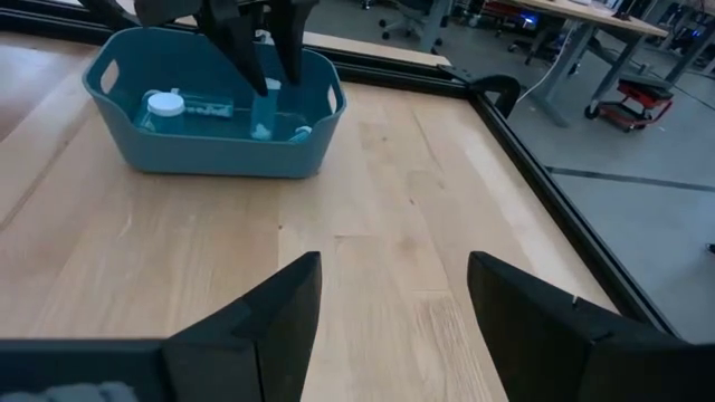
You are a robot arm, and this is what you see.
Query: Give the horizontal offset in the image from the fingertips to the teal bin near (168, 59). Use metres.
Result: left by 0.205 metres
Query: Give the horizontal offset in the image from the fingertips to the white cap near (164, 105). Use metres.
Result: left by 0.169 metres
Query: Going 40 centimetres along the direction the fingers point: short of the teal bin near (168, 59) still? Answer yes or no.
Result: no
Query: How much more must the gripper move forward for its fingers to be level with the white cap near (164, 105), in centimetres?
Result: 20.4 centimetres
